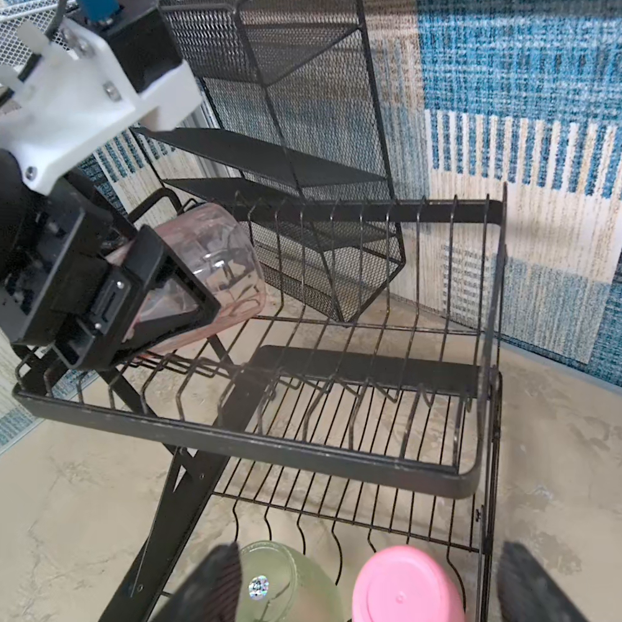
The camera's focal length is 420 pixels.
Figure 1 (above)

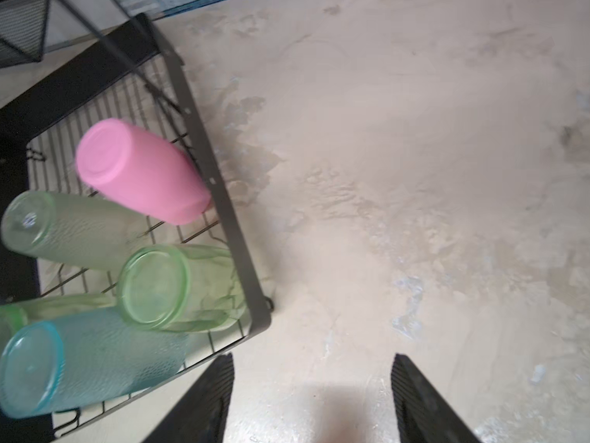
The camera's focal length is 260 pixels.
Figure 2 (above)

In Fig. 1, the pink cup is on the right.
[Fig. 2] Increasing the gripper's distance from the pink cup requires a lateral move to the right.
